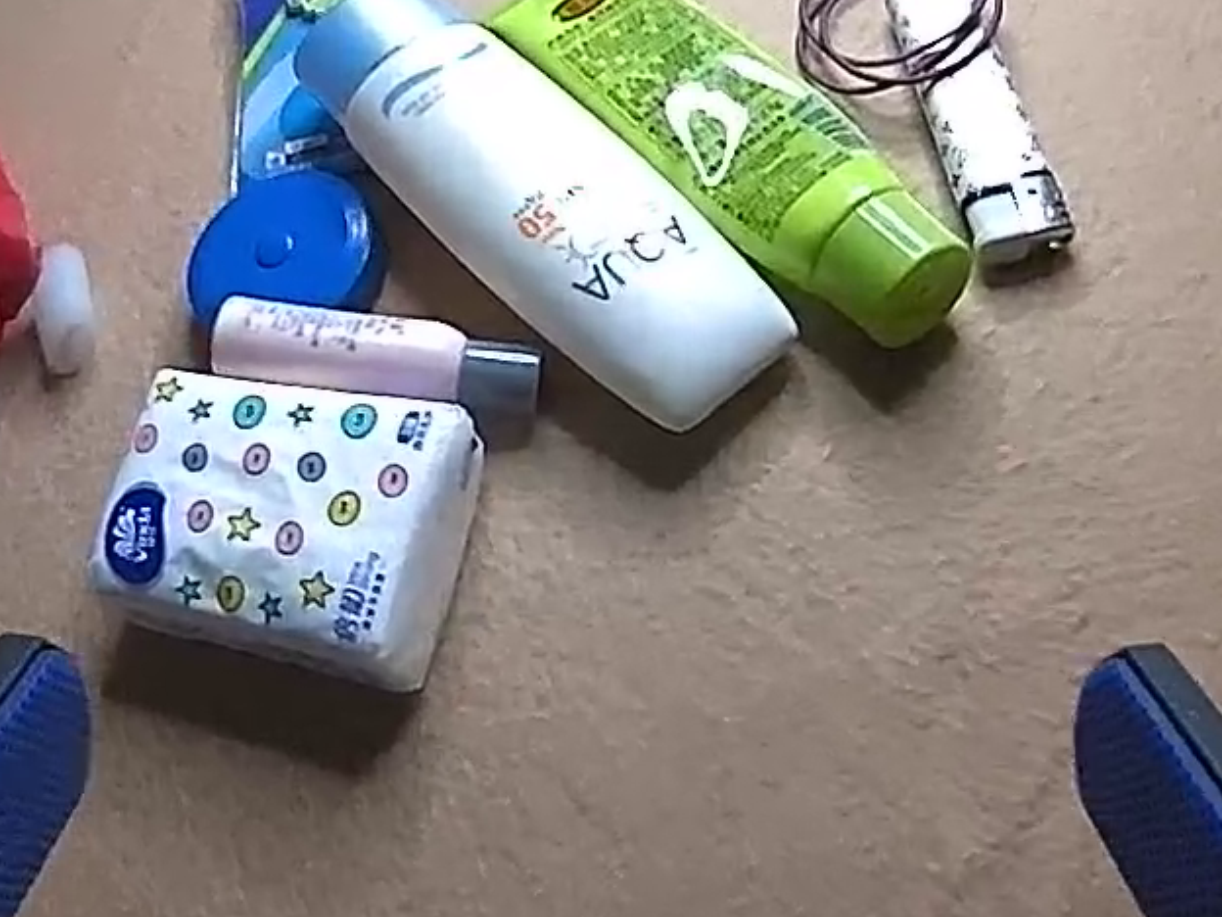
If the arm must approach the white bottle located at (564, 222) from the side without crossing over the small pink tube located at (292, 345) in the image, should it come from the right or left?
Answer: Right.
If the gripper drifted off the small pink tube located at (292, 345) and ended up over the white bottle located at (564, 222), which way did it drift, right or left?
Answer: Right.
